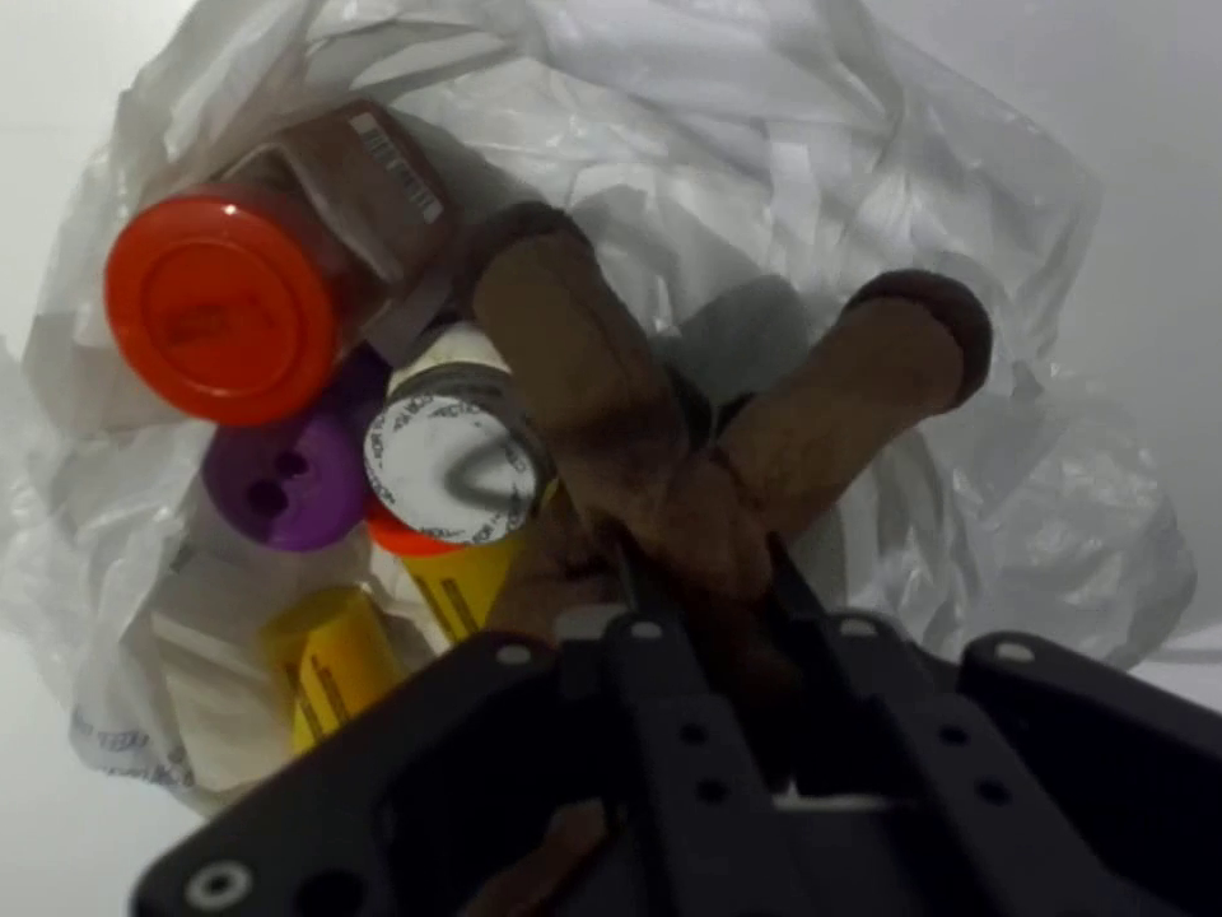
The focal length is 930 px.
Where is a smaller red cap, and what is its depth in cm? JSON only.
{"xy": [223, 320], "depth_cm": 17.8}
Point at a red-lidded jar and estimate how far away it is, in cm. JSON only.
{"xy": [267, 259], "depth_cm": 17.1}
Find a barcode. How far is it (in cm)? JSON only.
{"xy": [381, 148], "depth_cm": 21.8}
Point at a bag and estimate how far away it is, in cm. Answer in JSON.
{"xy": [772, 161], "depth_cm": 23.7}
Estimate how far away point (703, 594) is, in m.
0.146
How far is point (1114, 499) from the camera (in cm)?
26.2
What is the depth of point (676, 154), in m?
0.241
